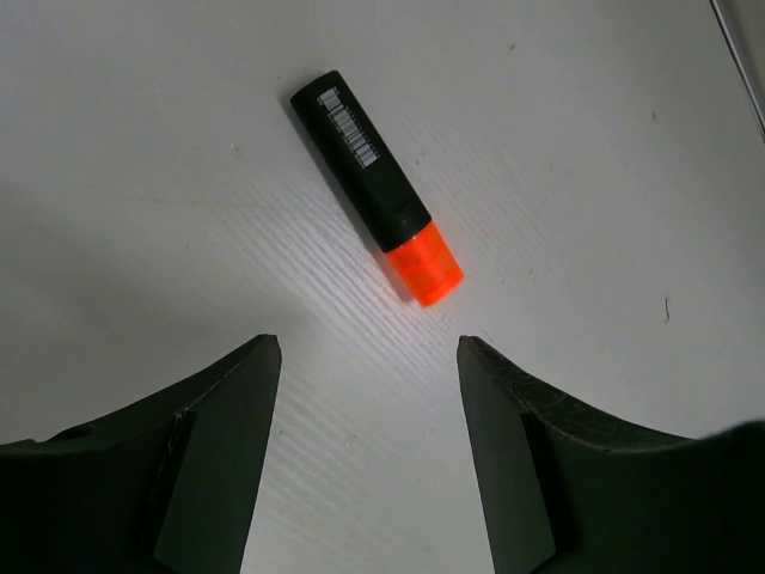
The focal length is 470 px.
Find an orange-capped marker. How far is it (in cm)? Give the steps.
Location: (377, 190)
Opposite edges: (312, 83), (445, 296)
Size in pixels = sqrt((445 - 312)^2 + (296 - 83)^2) = 251 px
Physical size ≈ 10.4 cm
Distance = focal length * physical size / size in pixels = 470 * 10.4 / 251 = 19.5 cm
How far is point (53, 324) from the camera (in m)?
0.157
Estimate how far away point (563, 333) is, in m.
0.269
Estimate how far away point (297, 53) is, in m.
0.186
